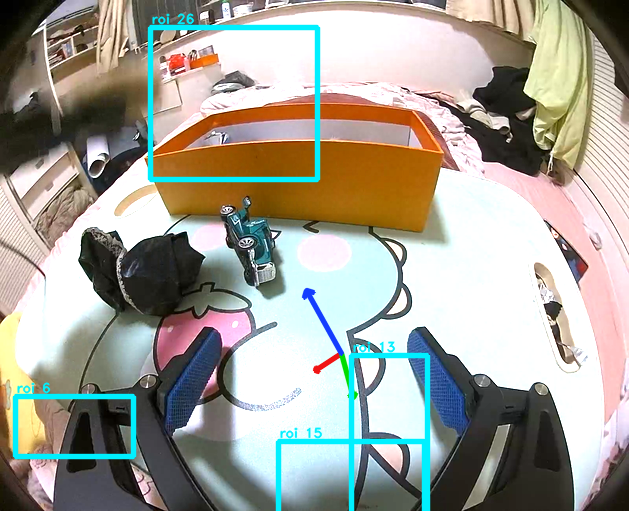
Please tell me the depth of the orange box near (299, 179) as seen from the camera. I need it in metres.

0.164 m

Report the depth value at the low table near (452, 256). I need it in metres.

0.166 m

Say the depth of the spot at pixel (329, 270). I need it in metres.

0.162 m

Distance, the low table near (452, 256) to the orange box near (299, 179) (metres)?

0.130 m

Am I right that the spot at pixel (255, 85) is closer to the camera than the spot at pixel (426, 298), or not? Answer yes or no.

no

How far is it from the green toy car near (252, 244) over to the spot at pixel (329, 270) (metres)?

0.055 m

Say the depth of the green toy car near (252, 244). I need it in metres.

0.135 m

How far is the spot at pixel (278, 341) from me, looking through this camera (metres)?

0.128 m

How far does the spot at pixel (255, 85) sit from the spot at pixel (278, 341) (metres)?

1.393 m

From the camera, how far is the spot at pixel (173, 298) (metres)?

0.132 m

